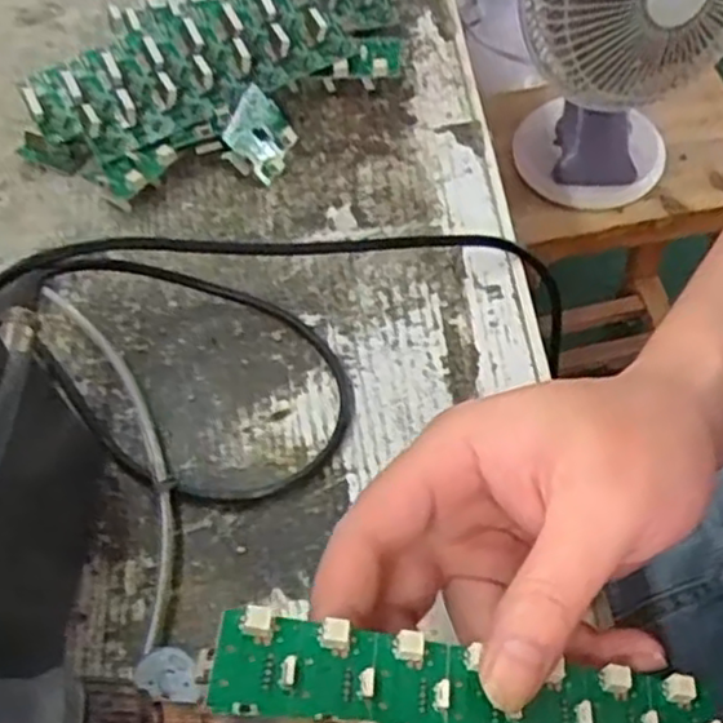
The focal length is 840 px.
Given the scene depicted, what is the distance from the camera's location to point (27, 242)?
16.84 inches

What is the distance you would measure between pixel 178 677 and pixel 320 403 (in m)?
0.12

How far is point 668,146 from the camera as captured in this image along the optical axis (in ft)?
2.88

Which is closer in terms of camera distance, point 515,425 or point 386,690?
point 386,690

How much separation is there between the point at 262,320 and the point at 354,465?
0.08 meters

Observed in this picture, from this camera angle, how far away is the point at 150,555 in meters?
0.32

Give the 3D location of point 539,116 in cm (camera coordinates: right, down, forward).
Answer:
(18.4, -23.5, 88.7)

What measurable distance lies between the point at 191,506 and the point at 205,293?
101 millimetres

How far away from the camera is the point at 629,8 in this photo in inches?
25.69

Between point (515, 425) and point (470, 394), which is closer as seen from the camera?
point (515, 425)

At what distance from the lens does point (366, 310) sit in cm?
37.6

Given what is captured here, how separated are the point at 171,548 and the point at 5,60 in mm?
320

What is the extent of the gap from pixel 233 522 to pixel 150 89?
0.732 ft

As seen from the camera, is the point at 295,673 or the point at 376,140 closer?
the point at 295,673

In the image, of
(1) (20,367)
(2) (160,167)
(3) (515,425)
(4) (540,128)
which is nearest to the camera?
(3) (515,425)

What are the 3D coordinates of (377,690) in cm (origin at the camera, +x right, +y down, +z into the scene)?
(0.4, 8.5, 20.3)

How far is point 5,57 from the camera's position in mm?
508

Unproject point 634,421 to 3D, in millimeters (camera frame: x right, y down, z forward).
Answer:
(77, 18, 229)

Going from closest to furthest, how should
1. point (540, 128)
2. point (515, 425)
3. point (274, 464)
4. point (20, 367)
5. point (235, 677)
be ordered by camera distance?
point (235, 677), point (515, 425), point (20, 367), point (274, 464), point (540, 128)

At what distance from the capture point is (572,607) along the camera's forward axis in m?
0.21

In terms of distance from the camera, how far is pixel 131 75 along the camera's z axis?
1.424 ft

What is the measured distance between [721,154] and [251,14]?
0.59m

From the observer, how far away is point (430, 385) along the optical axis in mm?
348
